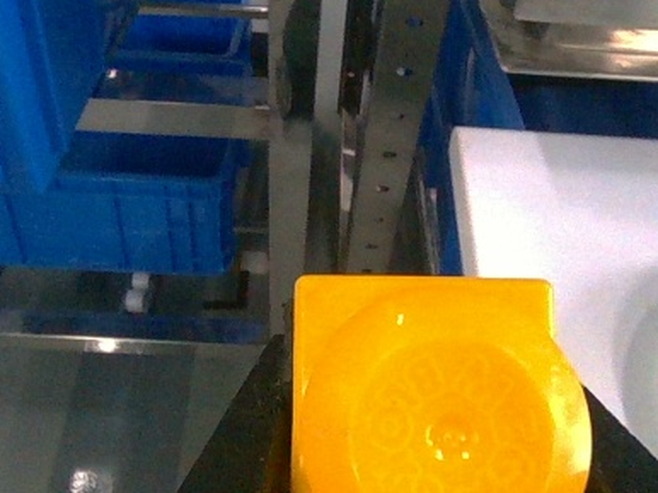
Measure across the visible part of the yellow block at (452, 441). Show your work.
Physical size ≈ 3.1 cm
Endpoints: (293, 438), (590, 445)
Size in pixels = sqrt((590 - 293)^2 + (445 - 438)^2) = 297 px
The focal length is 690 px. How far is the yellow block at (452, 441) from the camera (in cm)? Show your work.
Distance from the camera = focal length * physical size / size in pixels = 690 * 3.1 / 297 = 7.2 cm
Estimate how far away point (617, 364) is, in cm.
35.8
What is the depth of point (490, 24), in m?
0.424
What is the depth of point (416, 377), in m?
0.069
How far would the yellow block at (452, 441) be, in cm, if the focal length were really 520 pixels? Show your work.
Distance from the camera = focal length * physical size / size in pixels = 520 * 3.1 / 297 = 5.4 cm
